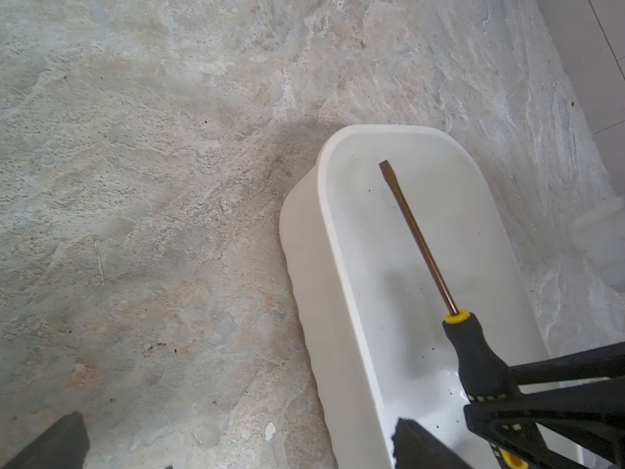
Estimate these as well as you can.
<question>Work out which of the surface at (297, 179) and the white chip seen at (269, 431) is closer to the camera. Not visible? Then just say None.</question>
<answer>white chip seen at (269, 431)</answer>
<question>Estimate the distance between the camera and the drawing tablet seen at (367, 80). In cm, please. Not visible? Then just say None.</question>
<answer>None</answer>
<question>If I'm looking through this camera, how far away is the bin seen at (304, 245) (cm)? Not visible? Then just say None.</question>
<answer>20.5</answer>
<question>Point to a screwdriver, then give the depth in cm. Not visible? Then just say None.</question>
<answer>(471, 352), 22.9 centimeters</answer>
